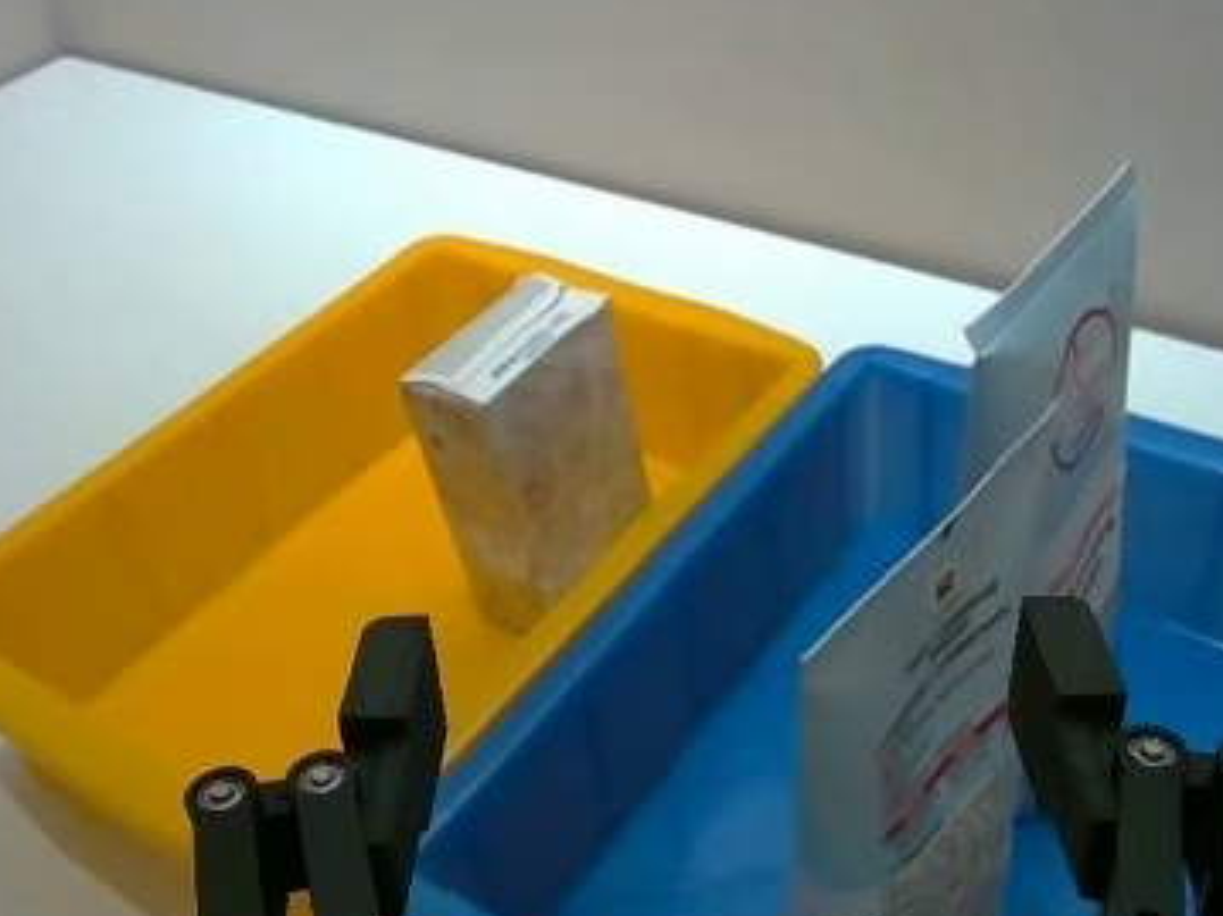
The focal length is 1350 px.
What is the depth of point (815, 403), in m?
0.42
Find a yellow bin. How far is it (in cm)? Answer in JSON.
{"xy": [158, 631], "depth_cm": 45.7}
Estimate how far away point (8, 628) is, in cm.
41.2
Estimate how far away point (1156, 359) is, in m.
0.54
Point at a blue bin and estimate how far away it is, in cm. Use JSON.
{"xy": [625, 808], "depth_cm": 38.0}
